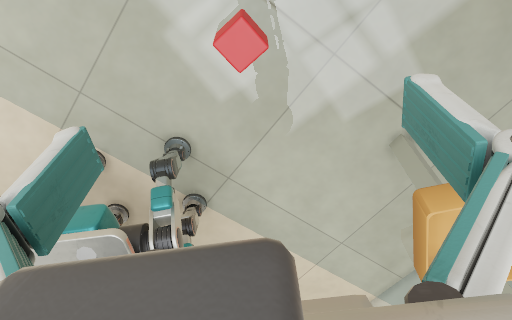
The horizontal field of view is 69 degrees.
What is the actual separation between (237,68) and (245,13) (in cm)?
5.4

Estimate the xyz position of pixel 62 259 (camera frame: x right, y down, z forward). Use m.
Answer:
(-0.454, 0.234, 0.868)

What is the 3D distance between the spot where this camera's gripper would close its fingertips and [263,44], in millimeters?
204

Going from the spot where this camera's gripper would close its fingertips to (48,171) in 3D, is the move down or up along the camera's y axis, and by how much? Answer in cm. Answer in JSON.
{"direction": "down", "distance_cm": 2.1}

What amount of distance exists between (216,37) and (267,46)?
0.166 feet

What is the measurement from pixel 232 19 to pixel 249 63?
4.6 cm

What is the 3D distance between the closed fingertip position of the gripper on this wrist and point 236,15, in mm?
227

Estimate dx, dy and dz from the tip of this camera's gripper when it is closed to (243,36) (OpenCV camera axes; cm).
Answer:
(-0.6, -10.0, 17.6)

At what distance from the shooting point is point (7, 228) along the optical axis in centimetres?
11.8

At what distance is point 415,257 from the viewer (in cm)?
55.3

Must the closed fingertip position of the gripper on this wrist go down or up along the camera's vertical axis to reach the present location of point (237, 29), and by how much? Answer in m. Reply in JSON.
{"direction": "up", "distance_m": 0.105}

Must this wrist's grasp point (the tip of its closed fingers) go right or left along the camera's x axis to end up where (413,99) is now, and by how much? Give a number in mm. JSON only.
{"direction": "right", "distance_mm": 71}

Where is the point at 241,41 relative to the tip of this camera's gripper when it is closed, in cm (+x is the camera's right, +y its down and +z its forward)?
(-0.8, -9.6, 17.9)

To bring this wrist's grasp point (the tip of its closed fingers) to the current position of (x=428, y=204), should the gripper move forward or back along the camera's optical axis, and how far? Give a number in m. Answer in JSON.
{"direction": "forward", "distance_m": 0.296}

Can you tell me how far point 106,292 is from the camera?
0.112 feet

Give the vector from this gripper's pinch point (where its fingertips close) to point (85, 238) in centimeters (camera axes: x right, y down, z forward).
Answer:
(-37.9, 19.3, 66.2)

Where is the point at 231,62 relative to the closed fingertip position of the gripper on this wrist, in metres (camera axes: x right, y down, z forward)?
(-0.018, -0.079, 0.189)

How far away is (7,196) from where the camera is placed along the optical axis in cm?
12.8

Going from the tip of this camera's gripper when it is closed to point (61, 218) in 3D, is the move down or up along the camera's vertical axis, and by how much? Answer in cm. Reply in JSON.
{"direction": "down", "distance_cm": 3.9}

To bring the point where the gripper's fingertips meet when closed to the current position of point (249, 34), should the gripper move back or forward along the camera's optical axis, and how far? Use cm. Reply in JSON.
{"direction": "forward", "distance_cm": 17.5}
